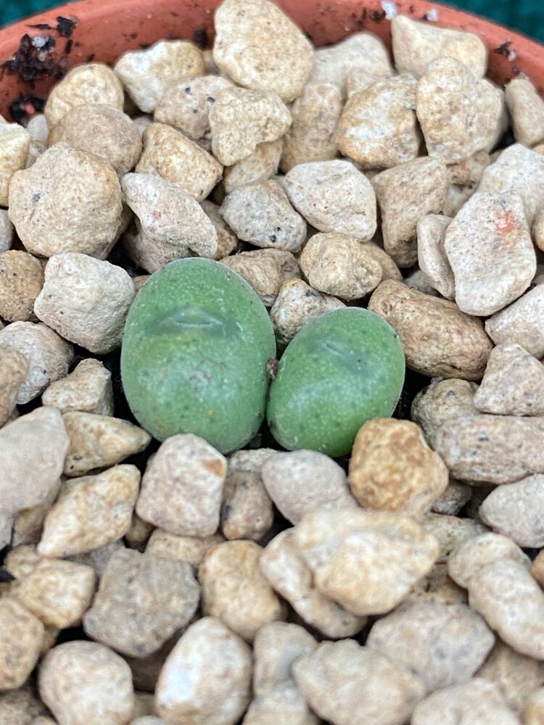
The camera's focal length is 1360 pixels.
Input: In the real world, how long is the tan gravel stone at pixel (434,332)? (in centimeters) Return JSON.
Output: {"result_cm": 1.0}
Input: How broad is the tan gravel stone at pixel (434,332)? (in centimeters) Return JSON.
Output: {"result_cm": 0.6}
